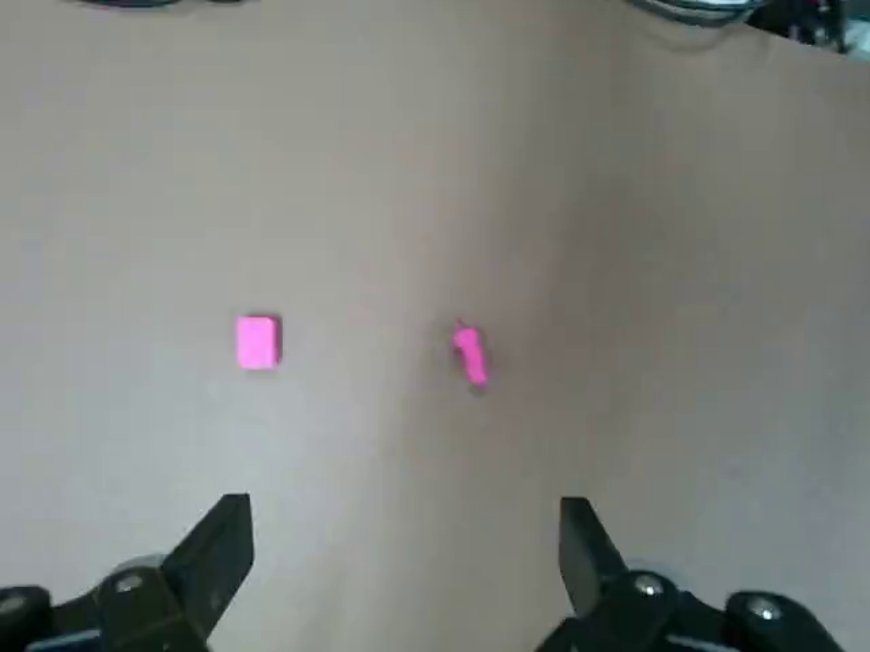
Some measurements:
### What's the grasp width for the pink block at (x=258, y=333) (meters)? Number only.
0.027

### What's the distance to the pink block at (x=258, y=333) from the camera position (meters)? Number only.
0.351

